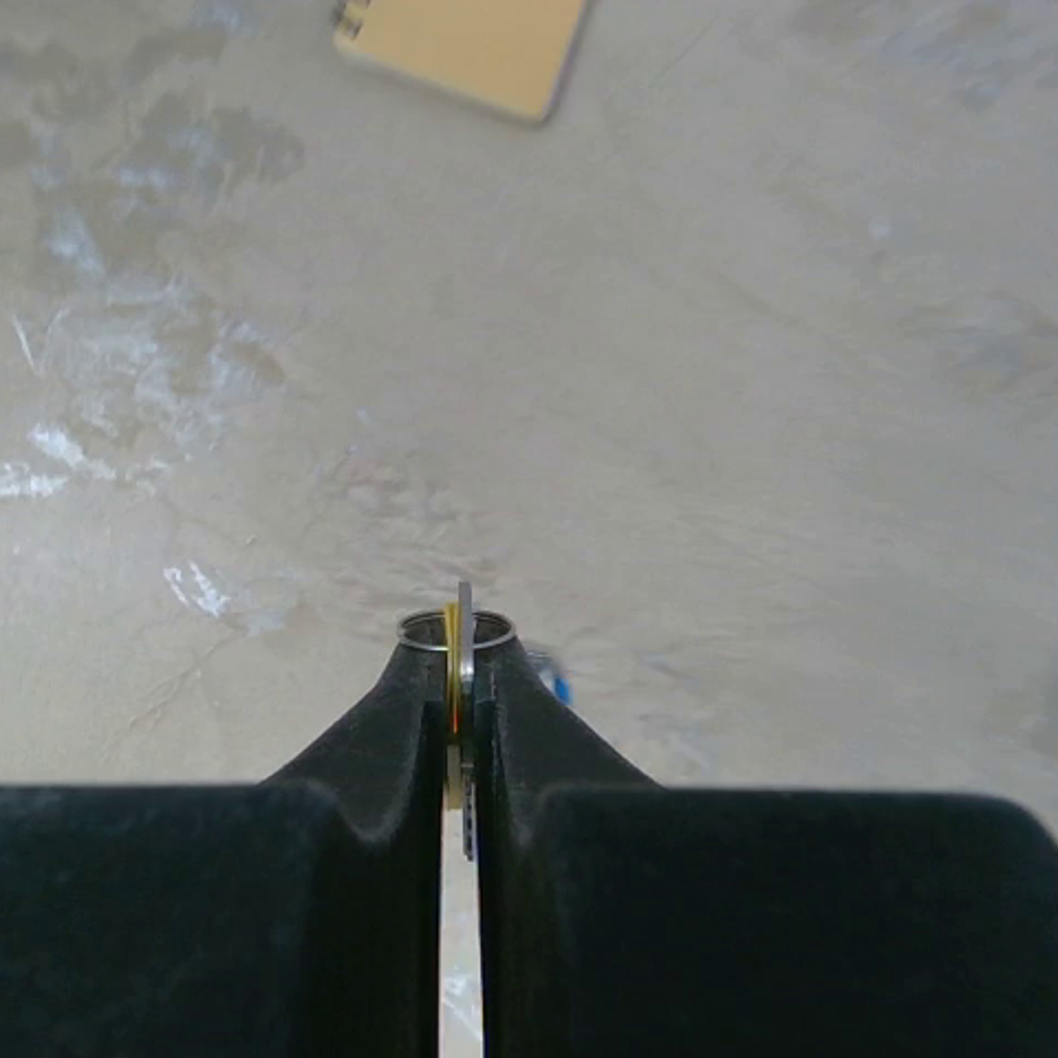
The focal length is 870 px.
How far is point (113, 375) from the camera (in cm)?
30.5
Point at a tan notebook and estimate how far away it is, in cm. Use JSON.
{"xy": [494, 54], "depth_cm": 31.2}
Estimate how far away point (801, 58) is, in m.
0.329
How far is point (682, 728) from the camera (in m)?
0.307
